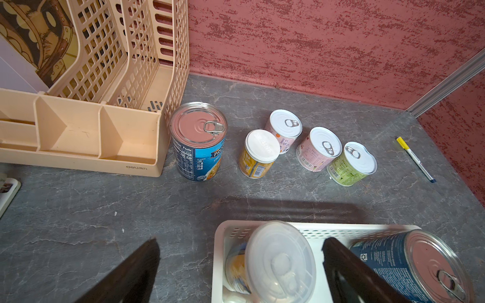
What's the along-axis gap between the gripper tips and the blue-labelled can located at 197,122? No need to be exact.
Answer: 19cm
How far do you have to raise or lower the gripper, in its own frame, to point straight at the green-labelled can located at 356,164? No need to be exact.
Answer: down: 10cm
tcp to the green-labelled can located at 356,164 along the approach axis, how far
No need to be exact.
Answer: 24cm
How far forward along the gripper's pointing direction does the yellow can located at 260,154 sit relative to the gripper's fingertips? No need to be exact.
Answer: 20cm
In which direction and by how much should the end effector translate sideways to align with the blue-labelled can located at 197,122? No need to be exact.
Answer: left: 7cm
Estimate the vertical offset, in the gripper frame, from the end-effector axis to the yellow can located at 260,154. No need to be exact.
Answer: down: 5cm
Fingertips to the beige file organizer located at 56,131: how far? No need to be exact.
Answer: 35cm
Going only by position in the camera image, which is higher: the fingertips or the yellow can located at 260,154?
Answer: the yellow can located at 260,154
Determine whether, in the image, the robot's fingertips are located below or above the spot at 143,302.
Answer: above
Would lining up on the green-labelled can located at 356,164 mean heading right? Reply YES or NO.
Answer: YES
